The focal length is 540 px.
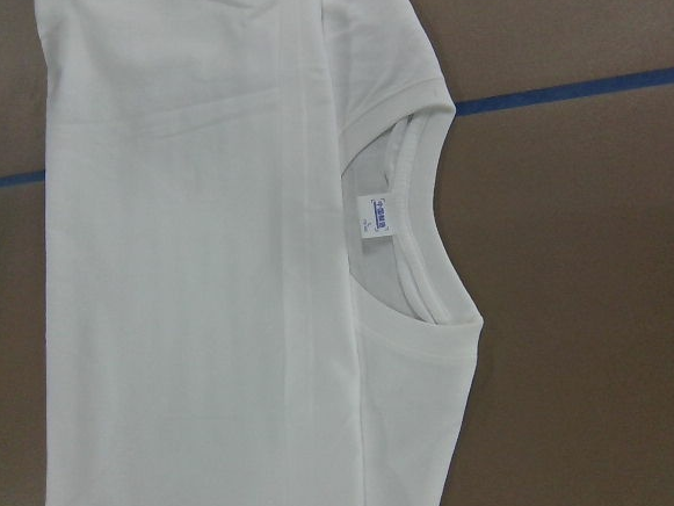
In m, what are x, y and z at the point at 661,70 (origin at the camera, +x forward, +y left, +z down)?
(0.326, -0.201, -0.113)

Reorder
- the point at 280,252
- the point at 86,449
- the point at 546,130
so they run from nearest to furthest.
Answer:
the point at 546,130 < the point at 280,252 < the point at 86,449

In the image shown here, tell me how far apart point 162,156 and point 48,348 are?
0.20 meters

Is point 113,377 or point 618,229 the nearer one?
point 618,229

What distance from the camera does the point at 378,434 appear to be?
1.179 feet

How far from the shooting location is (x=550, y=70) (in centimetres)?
35.0

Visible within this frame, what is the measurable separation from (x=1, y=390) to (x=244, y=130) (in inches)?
12.74

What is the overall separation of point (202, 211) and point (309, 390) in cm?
16.5

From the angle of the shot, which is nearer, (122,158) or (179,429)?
(179,429)

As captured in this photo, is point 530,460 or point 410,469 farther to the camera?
point 410,469

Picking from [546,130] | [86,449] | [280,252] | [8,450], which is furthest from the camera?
[8,450]

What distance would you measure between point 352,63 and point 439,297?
0.610ft

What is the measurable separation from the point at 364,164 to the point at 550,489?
24.3cm

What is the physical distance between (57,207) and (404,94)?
31.4 cm

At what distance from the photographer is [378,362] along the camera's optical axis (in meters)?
0.37

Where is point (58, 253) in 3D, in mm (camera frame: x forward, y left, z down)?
(474, 243, 0)

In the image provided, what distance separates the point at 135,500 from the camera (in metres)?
0.42

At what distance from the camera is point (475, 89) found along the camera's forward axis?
0.37 metres

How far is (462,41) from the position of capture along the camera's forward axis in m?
0.37

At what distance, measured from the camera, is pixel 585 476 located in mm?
315

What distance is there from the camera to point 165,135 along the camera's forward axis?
1.493 ft

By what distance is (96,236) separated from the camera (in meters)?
0.46

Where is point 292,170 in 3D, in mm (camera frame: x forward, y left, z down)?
(407, 33, -63)
